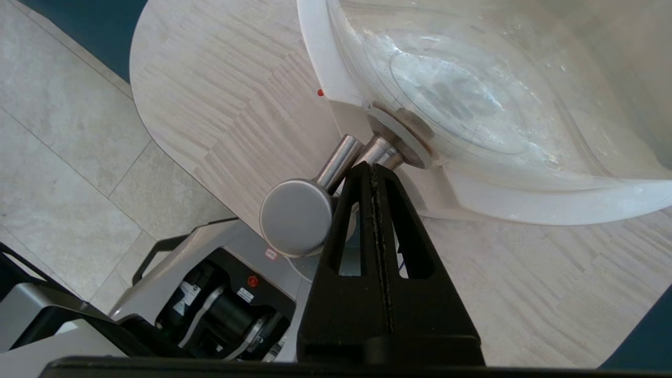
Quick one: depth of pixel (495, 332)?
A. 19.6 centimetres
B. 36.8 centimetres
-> B.
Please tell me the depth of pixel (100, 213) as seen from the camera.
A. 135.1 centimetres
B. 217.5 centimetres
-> A.
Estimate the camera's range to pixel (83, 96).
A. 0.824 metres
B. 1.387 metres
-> B.
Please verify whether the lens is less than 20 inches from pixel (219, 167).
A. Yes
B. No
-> A.
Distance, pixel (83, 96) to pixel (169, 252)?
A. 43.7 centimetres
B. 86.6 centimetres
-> B.
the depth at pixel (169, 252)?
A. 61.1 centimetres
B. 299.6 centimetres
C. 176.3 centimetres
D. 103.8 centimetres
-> D.
